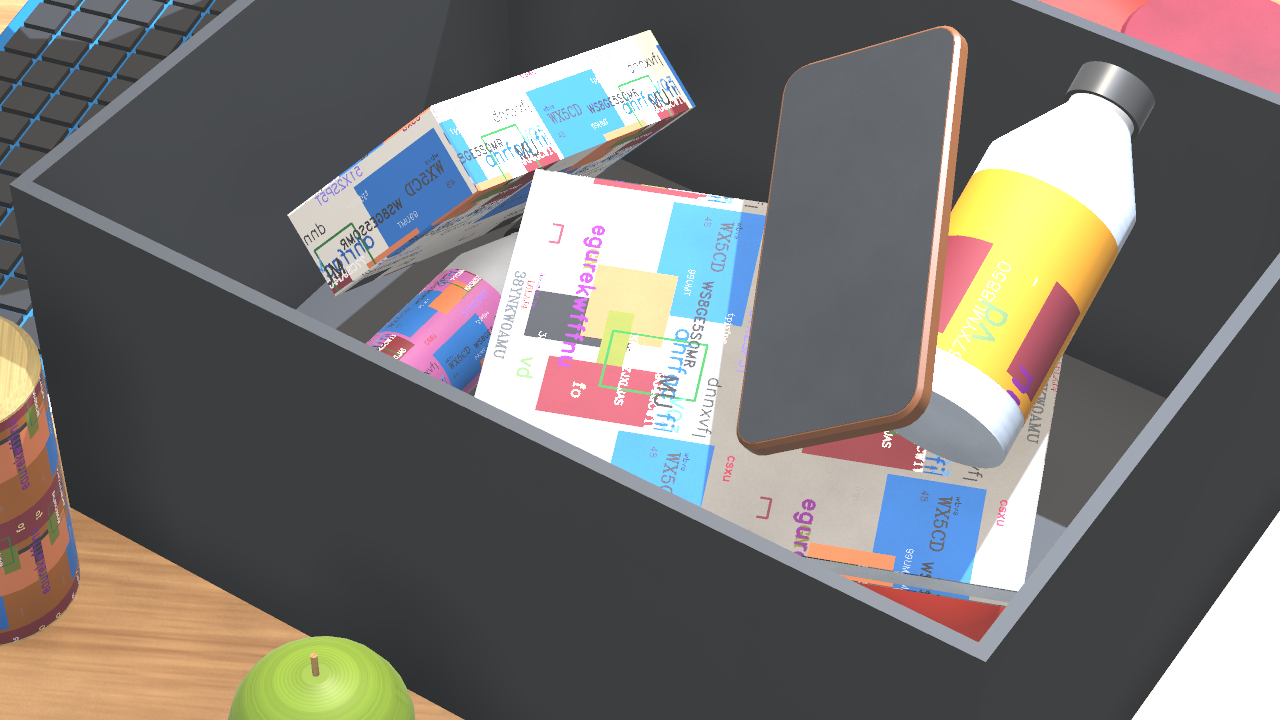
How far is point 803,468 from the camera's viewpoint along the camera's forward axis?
3.645 ft

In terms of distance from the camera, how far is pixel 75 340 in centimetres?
114.9

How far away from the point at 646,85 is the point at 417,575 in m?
0.258

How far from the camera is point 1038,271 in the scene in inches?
42.27

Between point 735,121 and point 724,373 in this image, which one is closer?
point 724,373

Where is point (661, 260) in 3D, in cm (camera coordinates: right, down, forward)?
(0.8, -3.7, 115.7)

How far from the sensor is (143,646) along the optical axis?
117.9 centimetres

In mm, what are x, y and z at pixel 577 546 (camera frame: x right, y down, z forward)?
(-21, 63, 1041)

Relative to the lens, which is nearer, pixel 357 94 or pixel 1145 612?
pixel 1145 612

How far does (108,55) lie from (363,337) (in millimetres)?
212

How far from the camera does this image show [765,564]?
98.6 centimetres

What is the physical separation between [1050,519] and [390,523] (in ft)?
0.913

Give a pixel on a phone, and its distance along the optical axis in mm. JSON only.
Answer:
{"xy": [854, 245], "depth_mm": 1092}

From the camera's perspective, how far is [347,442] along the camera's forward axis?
1.084 meters

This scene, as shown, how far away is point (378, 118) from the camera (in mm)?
1301

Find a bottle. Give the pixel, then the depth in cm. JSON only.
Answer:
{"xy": [1029, 262], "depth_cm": 107.3}

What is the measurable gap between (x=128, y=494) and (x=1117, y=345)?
404mm

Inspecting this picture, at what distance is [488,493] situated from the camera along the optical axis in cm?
105.2

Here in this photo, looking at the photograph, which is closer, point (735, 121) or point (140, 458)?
point (140, 458)
